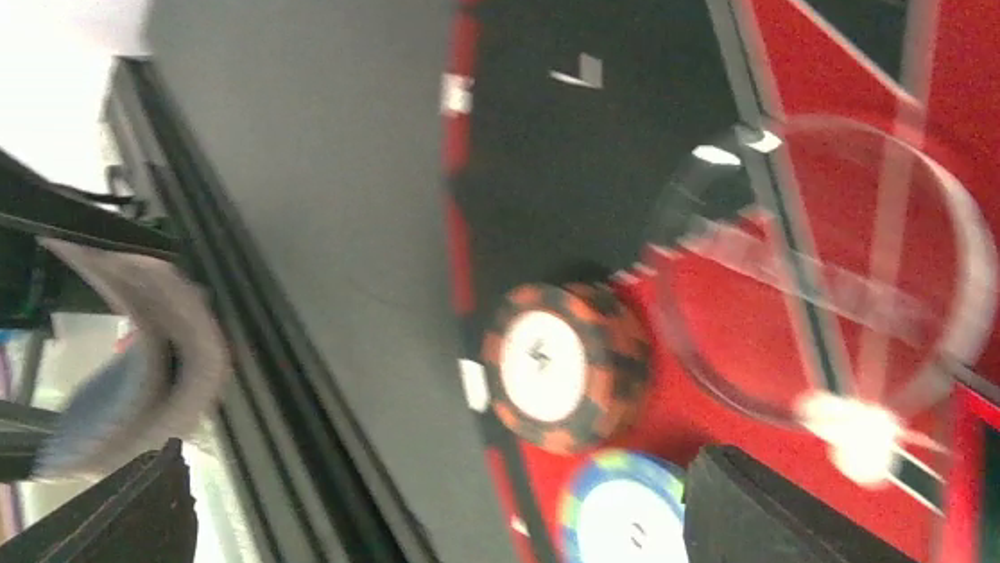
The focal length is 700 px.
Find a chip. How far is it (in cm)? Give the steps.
Location: (563, 346)
Edge pixels: (567, 285), (567, 452)
Apparent span = 452 - 285 = 167 px
Actual span ~ 4.0 cm
Depth = focal length * actual span / apparent span = 700 * 4.0 / 167 = 16.8 cm
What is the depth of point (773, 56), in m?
0.149
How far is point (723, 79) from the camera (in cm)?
15.8
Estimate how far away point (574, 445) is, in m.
0.165
